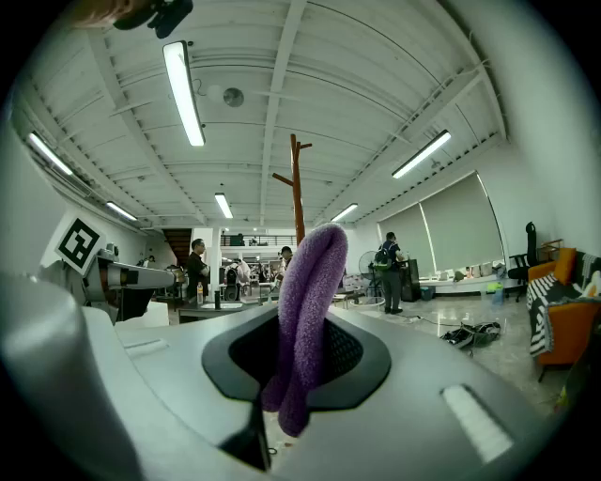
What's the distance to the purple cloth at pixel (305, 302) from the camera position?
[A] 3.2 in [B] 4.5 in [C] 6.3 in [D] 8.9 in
A
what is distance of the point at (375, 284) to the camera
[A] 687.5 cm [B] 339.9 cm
B
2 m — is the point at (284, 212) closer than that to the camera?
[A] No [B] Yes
A
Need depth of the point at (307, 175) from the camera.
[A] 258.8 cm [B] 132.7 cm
A
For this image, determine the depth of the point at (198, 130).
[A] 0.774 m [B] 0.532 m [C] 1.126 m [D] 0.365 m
C
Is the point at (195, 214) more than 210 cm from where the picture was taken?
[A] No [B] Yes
B
